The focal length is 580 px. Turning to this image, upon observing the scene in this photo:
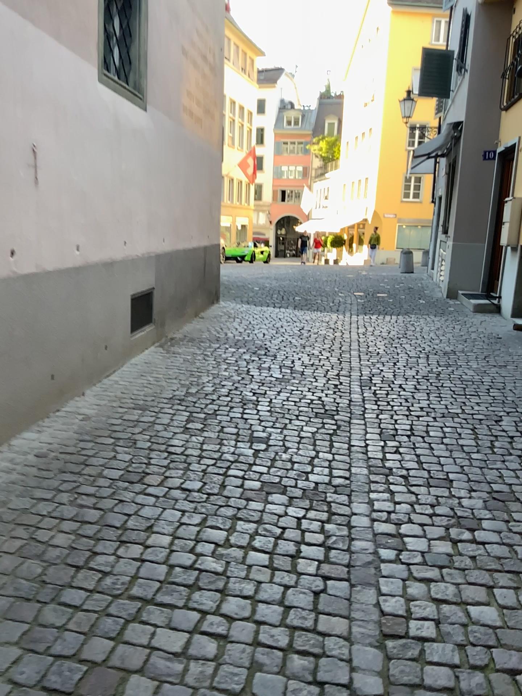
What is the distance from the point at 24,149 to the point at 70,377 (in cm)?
148

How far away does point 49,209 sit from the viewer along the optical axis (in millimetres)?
3299

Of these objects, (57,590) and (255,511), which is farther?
(255,511)

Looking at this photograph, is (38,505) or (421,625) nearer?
(421,625)

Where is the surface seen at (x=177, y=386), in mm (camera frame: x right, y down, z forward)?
(-616, 338, 4270)

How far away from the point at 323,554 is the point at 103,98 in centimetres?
353

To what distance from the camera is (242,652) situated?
1689mm

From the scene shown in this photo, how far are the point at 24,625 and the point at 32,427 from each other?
1.70 meters

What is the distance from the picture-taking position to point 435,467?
3.08m

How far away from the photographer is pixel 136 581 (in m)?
1.97

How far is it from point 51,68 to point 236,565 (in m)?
2.84

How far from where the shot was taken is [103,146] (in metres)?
4.17

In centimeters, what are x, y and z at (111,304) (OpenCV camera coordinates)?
(-118, -29, 460)

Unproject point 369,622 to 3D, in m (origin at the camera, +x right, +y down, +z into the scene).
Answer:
(0.35, 0.91, 1.86)

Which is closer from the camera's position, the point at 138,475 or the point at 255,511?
the point at 255,511

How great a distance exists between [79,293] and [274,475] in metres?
1.90

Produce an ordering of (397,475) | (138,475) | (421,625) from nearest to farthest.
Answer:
(421,625), (138,475), (397,475)

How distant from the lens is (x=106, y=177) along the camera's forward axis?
4.25 metres

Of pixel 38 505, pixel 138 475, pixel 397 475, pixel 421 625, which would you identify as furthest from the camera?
pixel 397 475

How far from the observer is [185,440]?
326 centimetres

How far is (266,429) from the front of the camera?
3533mm

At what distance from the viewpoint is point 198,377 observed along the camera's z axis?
4.53 meters

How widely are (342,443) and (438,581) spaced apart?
1362 millimetres
